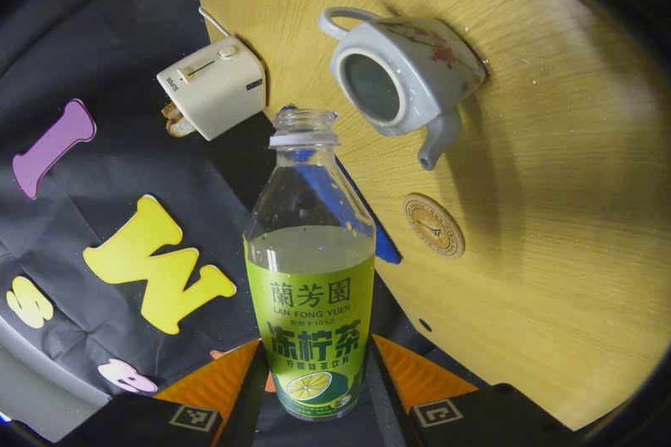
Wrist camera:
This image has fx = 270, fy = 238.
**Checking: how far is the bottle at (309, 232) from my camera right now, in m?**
About 0.09 m

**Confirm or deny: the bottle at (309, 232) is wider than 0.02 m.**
Yes

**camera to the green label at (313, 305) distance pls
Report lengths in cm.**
About 9 cm

